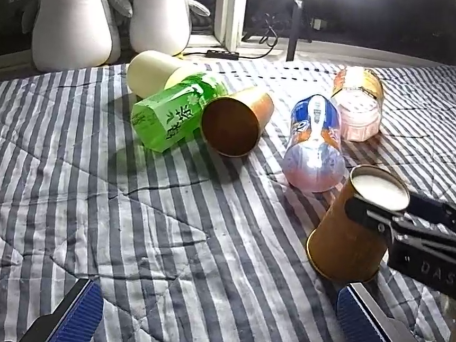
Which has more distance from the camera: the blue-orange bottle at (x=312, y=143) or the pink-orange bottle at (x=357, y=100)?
The pink-orange bottle, I'd say.
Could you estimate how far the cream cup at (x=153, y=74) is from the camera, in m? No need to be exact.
The cream cup at (x=153, y=74) sits about 0.42 m away.
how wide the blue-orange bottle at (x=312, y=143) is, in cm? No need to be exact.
That'd be about 6 cm.
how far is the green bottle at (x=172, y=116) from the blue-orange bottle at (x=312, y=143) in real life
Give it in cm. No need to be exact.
Approximately 16 cm.
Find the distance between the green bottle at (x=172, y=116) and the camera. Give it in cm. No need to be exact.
It's about 36 cm away.
